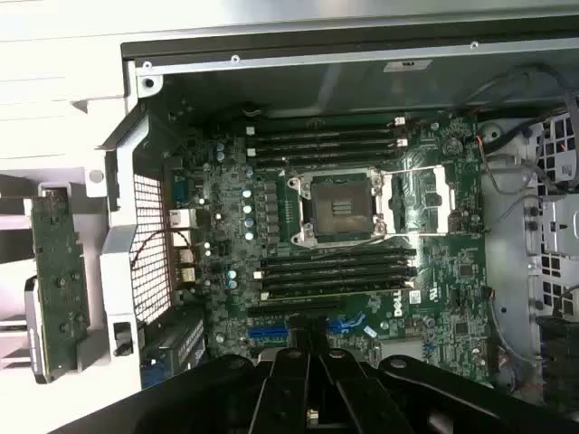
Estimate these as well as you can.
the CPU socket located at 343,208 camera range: 351mm
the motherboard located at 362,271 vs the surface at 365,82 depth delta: 85mm
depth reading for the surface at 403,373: 98mm
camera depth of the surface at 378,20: 367mm
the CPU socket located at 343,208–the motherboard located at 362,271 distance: 65mm
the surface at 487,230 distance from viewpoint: 356mm
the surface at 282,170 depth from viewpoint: 351mm
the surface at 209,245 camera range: 341mm
